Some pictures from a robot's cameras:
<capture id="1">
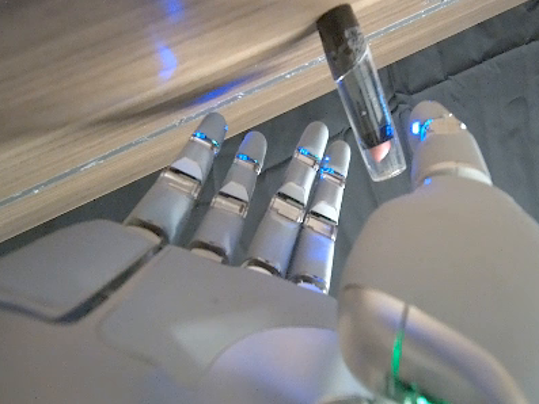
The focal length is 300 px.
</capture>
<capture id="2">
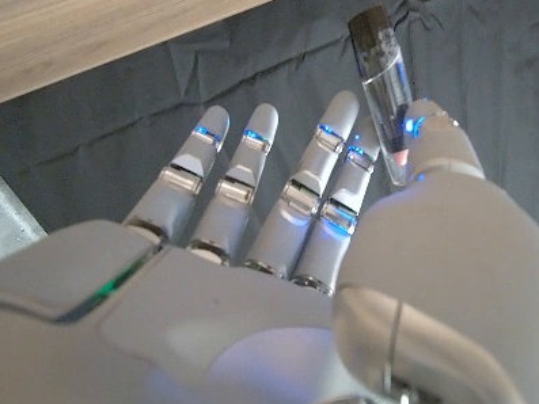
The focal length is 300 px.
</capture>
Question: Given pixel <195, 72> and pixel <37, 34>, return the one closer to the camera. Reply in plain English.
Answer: Of pixel <195, 72> and pixel <37, 34>, nearest the camera position is pixel <37, 34>.

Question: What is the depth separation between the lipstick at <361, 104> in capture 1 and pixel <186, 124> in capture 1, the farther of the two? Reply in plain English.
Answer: From the camera, pixel <186, 124> in capture 1 is more distant than the lipstick at <361, 104> in capture 1 by 0.108 m.

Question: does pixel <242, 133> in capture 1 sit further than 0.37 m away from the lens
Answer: yes

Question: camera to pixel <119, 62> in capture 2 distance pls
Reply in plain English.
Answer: The photo places pixel <119, 62> in capture 2 at a depth of 0.533 m.

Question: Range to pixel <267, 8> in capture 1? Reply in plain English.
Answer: The photo places pixel <267, 8> in capture 1 at a depth of 0.106 m.

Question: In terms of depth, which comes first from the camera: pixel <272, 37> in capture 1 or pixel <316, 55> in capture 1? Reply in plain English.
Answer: Checking pixel <272, 37> in capture 1 against pixel <316, 55> in capture 1, the one with less depth is pixel <272, 37> in capture 1.

